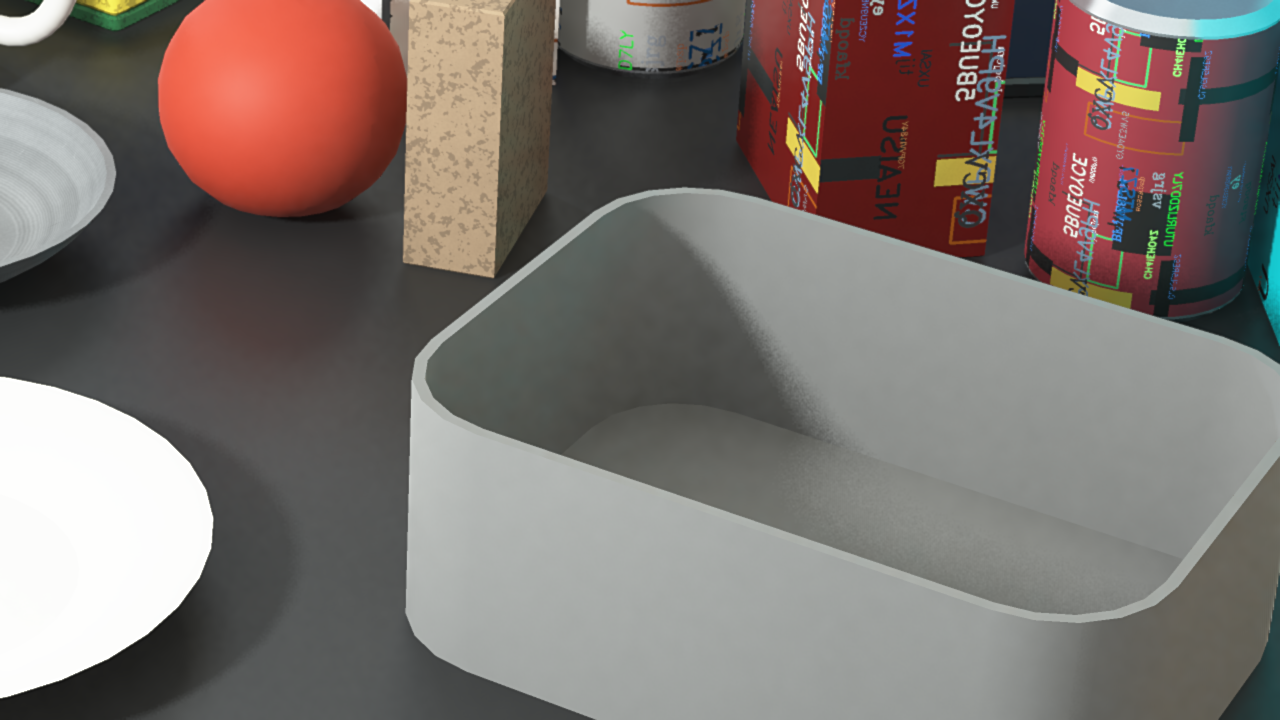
Query: Which is closer to the camera if you compare the point at x=601, y=472 and the point at x=778, y=363?
Result: point at x=601, y=472
Query: What distance separates the bin at x=846, y=451 from the point at x=778, y=363, in centimetres? Roughly is fine.
Result: 3
Query: How far is it from the point at x=234, y=311 over to the point at x=1103, y=263, in centimetres? Roughly is fine.
Result: 28
Query: Estimate how far from the lens the point at x=1131, y=132 is. [centimetres] Roughly is fine.
Result: 113
Query: Camera-to-bin at x=846, y=451 range, in centimetres? Roughly is fine.
Result: 108
